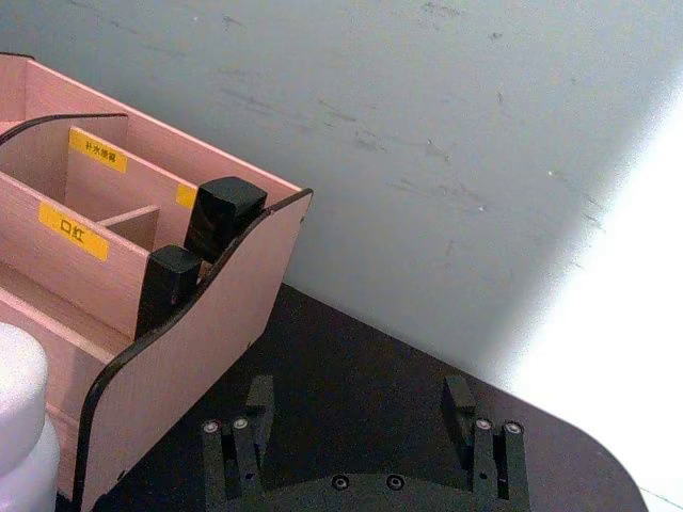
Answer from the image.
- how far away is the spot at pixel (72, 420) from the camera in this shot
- 19 centimetres.
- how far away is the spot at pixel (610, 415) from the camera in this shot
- 44 centimetres.
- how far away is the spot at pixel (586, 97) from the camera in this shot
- 34 centimetres.
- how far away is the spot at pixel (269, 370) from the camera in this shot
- 33 centimetres.
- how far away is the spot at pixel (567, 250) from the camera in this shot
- 39 centimetres.
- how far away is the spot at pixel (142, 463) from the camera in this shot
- 23 centimetres.
